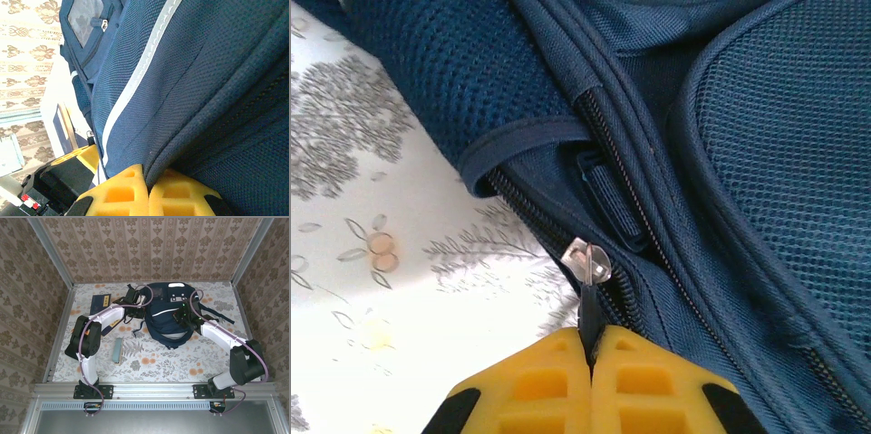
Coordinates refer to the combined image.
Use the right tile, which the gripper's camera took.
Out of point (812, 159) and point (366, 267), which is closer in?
point (812, 159)

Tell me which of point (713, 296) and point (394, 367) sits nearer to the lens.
point (713, 296)

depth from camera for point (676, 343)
~0.106m

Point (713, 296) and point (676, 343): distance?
~0.018m

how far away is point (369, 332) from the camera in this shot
~0.143m

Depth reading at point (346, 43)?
~0.152m

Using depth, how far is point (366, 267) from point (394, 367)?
~0.043m

